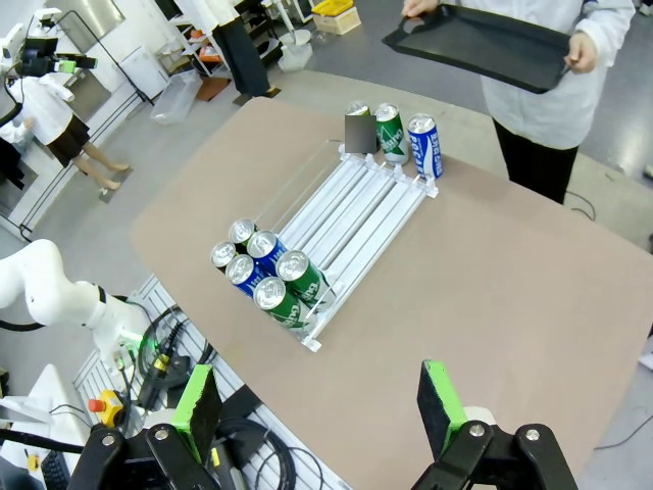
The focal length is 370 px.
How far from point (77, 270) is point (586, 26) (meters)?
3.27
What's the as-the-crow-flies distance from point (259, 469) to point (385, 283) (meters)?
0.47
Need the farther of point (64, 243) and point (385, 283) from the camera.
point (64, 243)
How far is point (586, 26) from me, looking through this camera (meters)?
0.42
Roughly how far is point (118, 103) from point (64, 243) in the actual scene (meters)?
1.69
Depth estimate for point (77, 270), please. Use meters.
2.53
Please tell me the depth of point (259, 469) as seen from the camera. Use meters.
0.68
